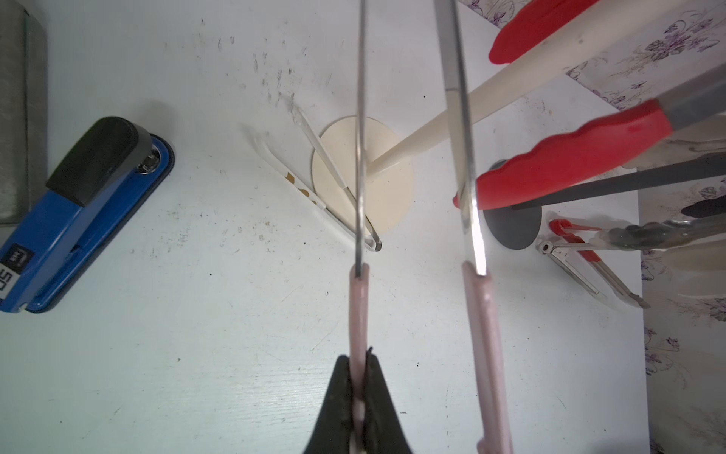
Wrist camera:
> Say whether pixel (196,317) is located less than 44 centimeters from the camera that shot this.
yes
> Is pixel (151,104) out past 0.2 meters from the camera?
yes
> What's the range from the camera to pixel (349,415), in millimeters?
69 millimeters
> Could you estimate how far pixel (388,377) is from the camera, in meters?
0.310 meters
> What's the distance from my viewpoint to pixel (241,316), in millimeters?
254 millimeters
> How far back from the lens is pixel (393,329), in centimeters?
31.8 centimeters
